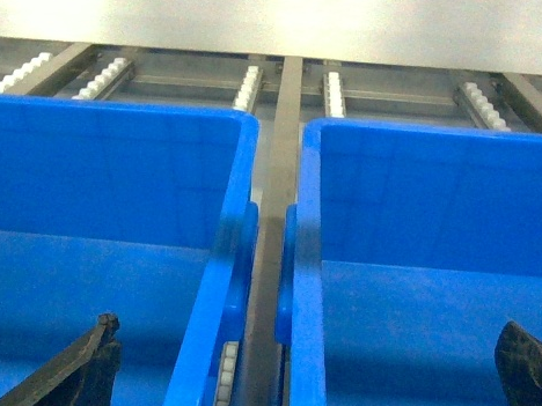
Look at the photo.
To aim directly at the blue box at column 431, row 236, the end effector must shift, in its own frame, down.
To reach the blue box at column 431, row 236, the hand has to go right.
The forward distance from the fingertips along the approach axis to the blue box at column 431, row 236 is 33.0 centimetres.
